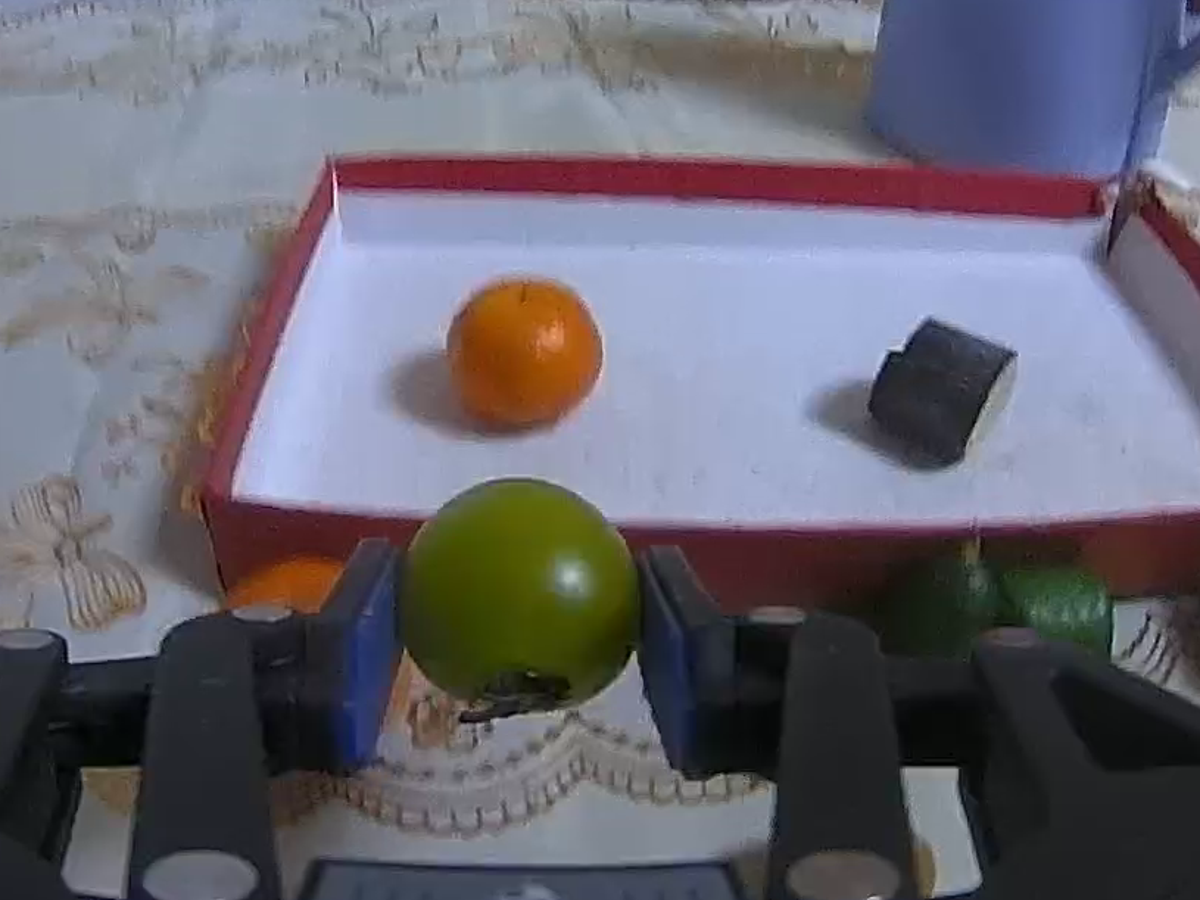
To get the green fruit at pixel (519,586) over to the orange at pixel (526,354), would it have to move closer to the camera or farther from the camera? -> farther
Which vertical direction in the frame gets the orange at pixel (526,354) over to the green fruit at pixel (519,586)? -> down
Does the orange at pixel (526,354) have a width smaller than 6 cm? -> yep
